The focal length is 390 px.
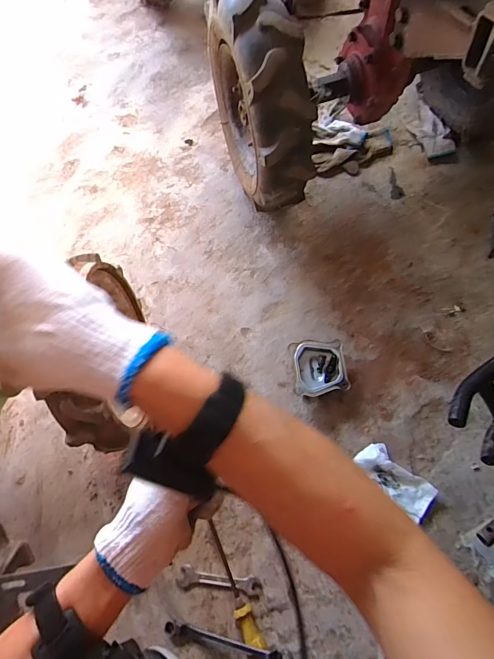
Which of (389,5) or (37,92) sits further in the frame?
(37,92)

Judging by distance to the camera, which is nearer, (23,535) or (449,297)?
(23,535)

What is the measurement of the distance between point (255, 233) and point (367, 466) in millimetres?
616

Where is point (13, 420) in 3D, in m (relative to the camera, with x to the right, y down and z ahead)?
(-0.494, 0.191, 0.825)

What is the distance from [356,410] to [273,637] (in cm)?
40.9

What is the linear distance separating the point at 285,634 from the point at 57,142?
1.333 m

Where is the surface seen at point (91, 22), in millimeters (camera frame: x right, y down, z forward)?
(-594, -1170, 1436)

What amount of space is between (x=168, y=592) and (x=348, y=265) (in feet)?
2.592

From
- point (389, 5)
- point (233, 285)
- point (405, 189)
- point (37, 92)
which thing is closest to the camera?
point (389, 5)

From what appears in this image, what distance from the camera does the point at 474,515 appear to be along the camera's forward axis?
2.211 ft

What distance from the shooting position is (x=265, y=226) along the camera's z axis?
1025 mm

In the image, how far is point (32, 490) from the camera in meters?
0.785

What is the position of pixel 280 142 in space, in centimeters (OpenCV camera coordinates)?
(6.1, -33.6, 68.3)

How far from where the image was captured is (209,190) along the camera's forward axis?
1.075m

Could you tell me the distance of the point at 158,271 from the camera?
3.163 feet

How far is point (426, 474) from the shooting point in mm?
734

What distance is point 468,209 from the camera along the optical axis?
3.198 feet

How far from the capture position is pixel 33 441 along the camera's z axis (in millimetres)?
816

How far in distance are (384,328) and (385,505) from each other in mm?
683

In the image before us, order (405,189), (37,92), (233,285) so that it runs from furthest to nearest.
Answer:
(37,92) > (405,189) > (233,285)

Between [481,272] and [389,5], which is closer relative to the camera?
[389,5]

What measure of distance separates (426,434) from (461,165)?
2.397ft

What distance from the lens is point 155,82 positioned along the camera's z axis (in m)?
1.280
